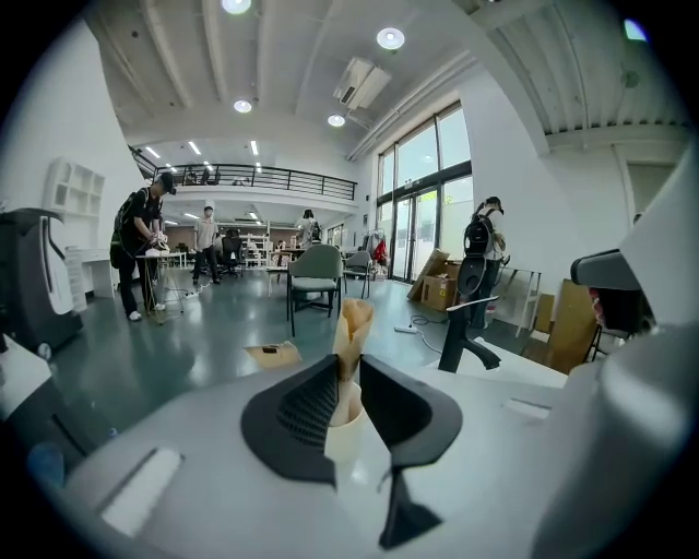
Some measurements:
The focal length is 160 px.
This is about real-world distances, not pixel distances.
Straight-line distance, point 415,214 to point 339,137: 4.68 meters.
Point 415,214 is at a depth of 3.98 meters.
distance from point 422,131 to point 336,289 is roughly 4.95 meters
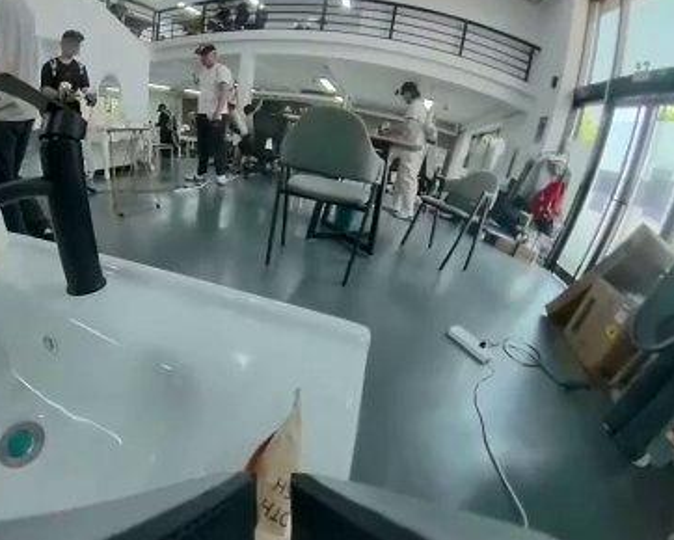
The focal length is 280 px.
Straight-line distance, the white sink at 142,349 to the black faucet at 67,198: 0.16 meters.
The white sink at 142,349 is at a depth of 0.19 meters.
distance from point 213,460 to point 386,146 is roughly 1.86 meters
